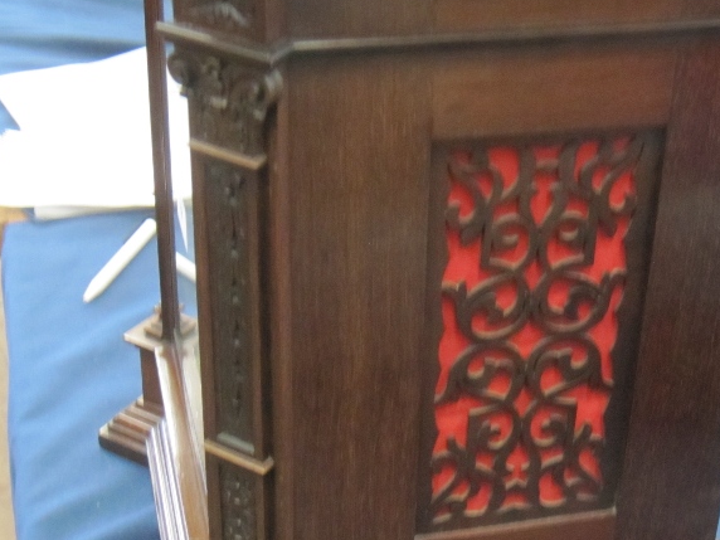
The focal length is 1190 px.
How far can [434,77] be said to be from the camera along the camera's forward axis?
59 centimetres

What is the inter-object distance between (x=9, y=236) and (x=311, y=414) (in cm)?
80

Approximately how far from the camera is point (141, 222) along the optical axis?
1386mm

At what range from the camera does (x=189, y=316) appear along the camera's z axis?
3.44 feet

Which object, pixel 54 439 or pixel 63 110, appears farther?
pixel 63 110

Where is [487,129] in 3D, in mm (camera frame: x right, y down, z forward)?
(65, -72, 606)

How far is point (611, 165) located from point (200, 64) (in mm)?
225

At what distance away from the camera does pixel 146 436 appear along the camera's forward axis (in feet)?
3.36

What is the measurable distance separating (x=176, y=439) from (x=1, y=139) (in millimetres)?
695

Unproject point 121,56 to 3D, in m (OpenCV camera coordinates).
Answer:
(-0.33, -0.29, 1.66)

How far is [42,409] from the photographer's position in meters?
1.10

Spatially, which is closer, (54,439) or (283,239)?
(283,239)

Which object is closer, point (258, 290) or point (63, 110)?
point (258, 290)

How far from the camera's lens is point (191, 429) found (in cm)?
92

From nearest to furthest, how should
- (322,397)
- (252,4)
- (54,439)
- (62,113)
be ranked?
(252,4)
(322,397)
(54,439)
(62,113)

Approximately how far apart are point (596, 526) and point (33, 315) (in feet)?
2.30

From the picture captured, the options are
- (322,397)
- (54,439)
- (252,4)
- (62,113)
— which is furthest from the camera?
(62,113)

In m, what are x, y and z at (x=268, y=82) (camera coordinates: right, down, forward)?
(-0.04, -0.09, 0.55)

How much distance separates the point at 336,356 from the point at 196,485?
11.0 inches

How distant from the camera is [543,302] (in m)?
0.67

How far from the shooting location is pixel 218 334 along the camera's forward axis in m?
0.65

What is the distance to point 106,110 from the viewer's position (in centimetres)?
153

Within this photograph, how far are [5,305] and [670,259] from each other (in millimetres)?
818
